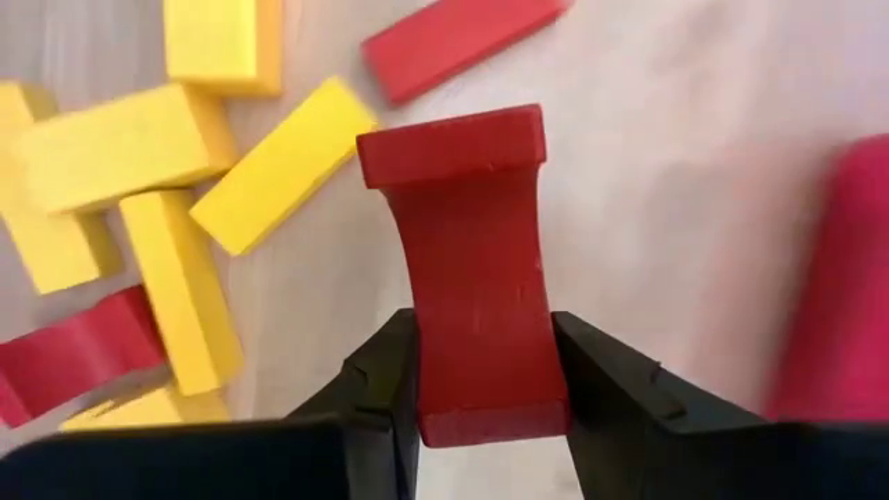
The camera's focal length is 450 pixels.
How wide do my fingers need to spread to hold the small yellow block at pixel <149, 140> (centimeters)? -> Approx. 2.9 cm.
Report the point-to-point distance between the red block at pixel <452, 167> and the small yellow block at pixel <149, 140>. Measure in centimeters. -> Approx. 12.6 cm.
Work out how far the red block at pixel <452, 167> is from the camera's viewpoint. Measure in centimeters. -> Approx. 7.5 cm.
